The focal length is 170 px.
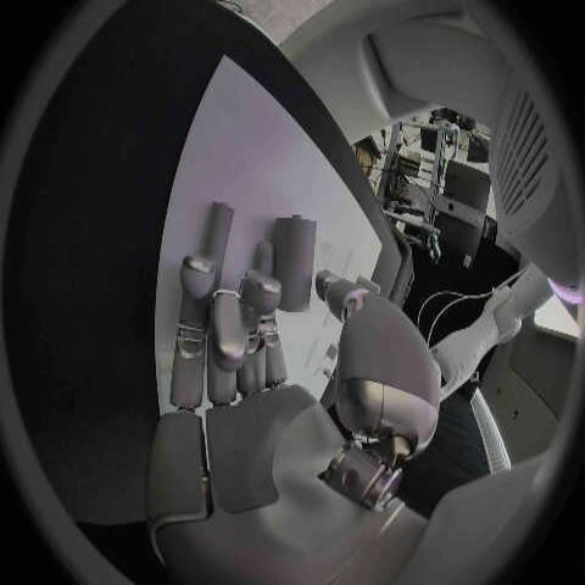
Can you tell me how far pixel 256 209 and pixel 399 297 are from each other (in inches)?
47.96

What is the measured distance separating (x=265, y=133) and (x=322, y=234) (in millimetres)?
106

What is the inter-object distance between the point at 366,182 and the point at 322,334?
20.5 centimetres

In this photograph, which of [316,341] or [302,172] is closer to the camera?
[302,172]

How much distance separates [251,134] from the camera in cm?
9.4

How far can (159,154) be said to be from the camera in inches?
2.54

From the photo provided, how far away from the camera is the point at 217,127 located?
3.06 inches

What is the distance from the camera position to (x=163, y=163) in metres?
0.07

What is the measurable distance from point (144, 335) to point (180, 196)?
8.3 cm

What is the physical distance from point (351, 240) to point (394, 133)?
4.314 ft

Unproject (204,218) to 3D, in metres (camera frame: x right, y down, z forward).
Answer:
(-0.055, -0.039, 0.096)

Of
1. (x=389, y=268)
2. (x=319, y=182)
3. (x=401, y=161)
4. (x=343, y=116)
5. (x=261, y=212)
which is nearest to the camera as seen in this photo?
(x=261, y=212)

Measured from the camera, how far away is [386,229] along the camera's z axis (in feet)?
1.12

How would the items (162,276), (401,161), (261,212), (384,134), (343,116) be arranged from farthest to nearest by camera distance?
1. (384,134)
2. (401,161)
3. (343,116)
4. (261,212)
5. (162,276)

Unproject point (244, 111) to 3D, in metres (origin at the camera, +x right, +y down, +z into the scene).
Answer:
(-0.030, -0.098, 0.083)

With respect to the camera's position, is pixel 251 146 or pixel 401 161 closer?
pixel 251 146

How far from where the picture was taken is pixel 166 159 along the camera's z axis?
2.69 inches

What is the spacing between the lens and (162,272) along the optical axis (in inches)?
3.44

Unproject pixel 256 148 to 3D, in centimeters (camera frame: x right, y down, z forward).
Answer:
(-2.3, -8.3, 10.0)

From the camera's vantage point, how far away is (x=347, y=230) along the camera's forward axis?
21.2 cm

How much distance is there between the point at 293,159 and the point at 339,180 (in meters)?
0.07

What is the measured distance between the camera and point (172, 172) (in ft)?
0.24
